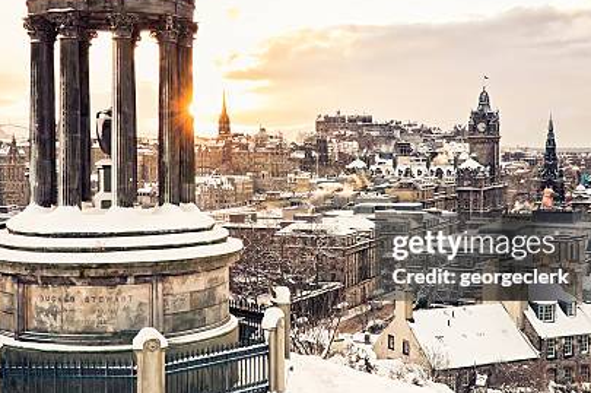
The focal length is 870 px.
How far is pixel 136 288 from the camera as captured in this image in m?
12.0

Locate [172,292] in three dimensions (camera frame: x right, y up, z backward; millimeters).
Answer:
(-1726, -1353, -12249)

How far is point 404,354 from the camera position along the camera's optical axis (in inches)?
1664

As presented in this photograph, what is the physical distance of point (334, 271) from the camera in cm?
6657

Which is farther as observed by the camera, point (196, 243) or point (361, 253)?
point (361, 253)

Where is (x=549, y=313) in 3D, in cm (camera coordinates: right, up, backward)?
(1349, -619, -4630)

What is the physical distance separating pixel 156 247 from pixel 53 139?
9.03 ft

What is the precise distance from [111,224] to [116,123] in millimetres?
1545

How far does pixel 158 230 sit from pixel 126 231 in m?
0.46

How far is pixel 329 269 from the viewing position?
6631cm

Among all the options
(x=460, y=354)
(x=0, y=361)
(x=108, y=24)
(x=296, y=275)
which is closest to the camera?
(x=0, y=361)

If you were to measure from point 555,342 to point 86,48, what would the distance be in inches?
1439

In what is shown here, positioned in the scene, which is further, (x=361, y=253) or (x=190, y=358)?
(x=361, y=253)

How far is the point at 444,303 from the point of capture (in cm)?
5684

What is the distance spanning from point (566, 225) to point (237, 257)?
62974 mm

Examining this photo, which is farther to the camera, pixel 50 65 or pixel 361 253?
pixel 361 253

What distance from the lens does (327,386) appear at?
1349cm

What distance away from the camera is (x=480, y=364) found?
136ft

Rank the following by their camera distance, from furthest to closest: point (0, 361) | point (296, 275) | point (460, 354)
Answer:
point (296, 275)
point (460, 354)
point (0, 361)

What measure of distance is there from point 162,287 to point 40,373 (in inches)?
77.2

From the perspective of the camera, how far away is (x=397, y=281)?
67925mm

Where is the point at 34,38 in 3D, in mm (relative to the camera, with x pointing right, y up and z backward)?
(-4031, 2431, -13254)

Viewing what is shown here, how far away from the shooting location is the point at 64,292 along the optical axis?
39.3 feet
